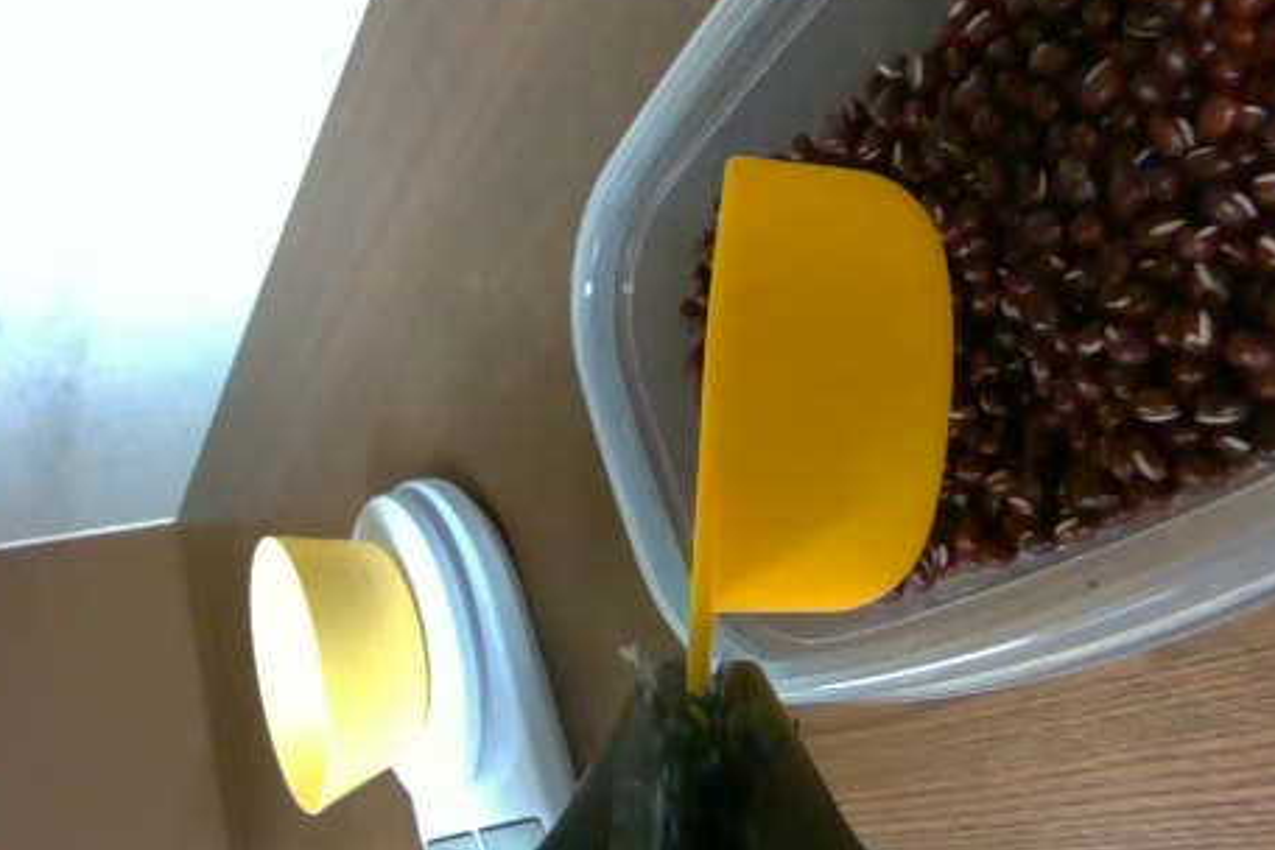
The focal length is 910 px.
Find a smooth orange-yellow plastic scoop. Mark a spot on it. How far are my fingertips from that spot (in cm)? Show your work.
Where the fingertips would meet: at (714, 703), depth ≈ 9.5 cm
Smooth orange-yellow plastic scoop: at (826, 387), depth ≈ 10.0 cm
Ahead = object depth − fingertip depth = 10.0 − 9.5 = 0.5 cm
Right of the fingertips ≈ 1.2 cm
Down from the fingertips ≈ -3.3 cm
Total distance = √(ahead² + right² + down²) = √(0.5² + 1.2² + (-3.3)²) = 3.5 cm
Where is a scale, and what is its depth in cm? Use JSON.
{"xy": [485, 773], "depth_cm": 38.3}
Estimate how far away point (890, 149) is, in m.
0.17
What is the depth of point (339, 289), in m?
0.57
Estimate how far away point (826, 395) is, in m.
0.10
